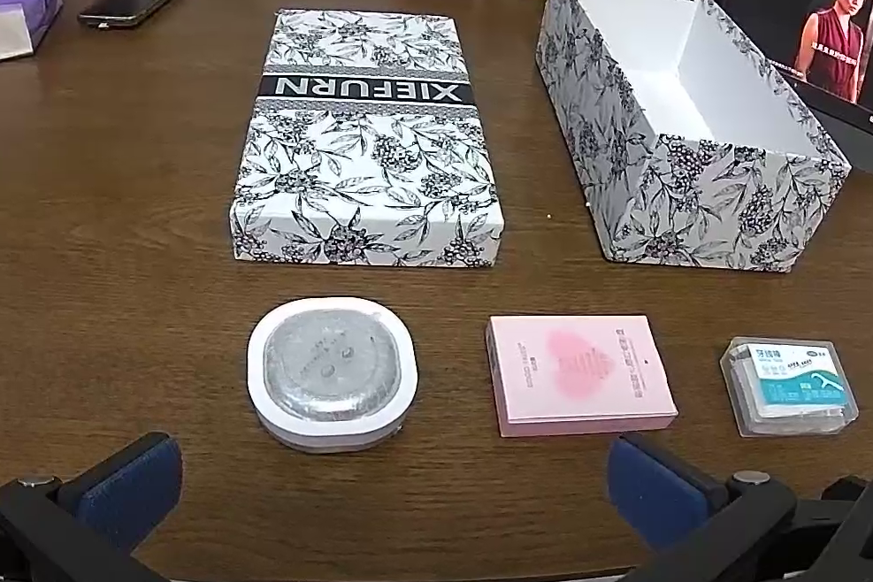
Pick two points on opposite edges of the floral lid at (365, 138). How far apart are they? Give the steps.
Actual size ≈ 14.8 cm
Edges: (246, 134), (485, 143)
Size in the image = √((485 − 246)² + (143 − 134)²) = 239 px
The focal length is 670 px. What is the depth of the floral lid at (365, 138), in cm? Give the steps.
Depth = focal length × actual size / size in the image = 670 × 14.8 / 239 = 41.5 cm
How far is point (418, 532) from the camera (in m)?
0.28
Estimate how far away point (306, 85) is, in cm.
43.7
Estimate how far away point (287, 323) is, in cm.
31.1
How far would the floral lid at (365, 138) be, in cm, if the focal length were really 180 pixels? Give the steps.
Depth = focal length × actual size / size in the image = 180 × 14.8 / 239 = 11.1 cm
